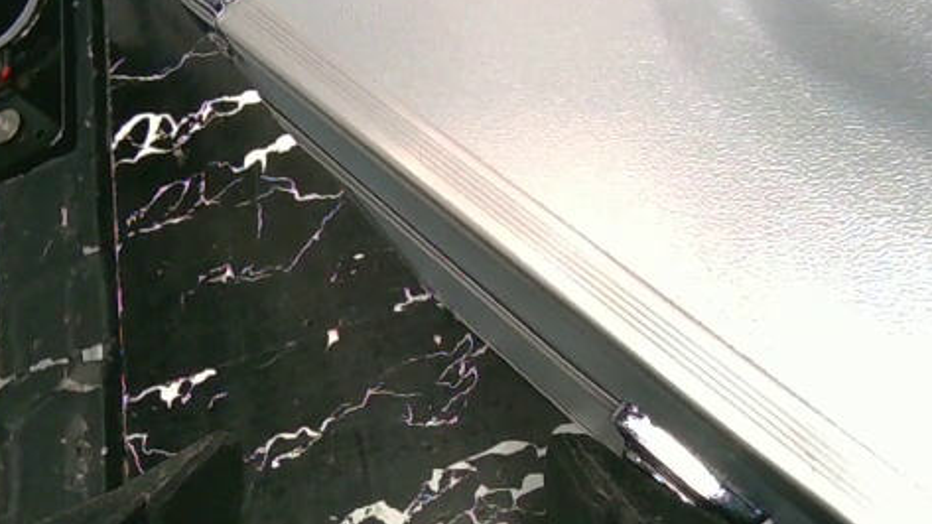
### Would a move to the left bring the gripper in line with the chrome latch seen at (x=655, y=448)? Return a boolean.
false

